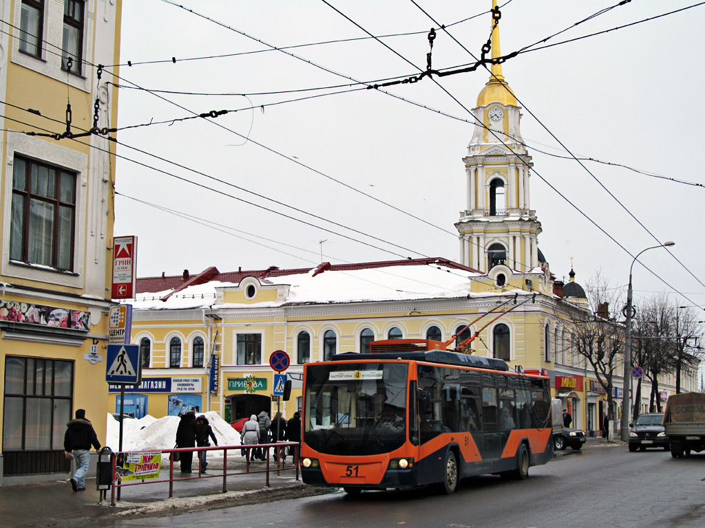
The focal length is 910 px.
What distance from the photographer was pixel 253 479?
68.8 ft

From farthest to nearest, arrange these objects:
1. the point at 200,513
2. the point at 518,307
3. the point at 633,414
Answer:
1. the point at 633,414
2. the point at 518,307
3. the point at 200,513

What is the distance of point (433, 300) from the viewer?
5000cm

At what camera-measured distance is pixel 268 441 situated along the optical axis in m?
31.8

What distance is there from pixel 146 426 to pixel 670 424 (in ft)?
65.7

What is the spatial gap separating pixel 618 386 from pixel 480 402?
48.2 m

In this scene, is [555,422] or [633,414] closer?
[555,422]

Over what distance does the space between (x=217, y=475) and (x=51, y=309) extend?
5.37m

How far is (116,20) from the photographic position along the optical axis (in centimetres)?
2245

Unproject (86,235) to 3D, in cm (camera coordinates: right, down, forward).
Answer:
(-626, -67, 2134)

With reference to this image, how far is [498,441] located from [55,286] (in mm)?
10629

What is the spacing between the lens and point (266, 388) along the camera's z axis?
52906 mm

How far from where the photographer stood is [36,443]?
1959 cm

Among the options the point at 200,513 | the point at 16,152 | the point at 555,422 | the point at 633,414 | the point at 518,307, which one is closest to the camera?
the point at 200,513

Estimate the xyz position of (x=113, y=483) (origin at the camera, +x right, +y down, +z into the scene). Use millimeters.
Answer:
(-4017, 3693, 15242)

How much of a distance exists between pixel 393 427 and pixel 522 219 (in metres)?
47.6

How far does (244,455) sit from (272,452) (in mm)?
5413

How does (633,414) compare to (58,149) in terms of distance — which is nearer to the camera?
(58,149)

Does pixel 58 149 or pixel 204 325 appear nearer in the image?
pixel 58 149

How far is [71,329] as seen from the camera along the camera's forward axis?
20438 millimetres

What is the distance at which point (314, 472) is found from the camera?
56.6 feet

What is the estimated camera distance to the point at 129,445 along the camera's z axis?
103 feet

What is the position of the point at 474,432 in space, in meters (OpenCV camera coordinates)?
(2.60, 3.60, 19.42)
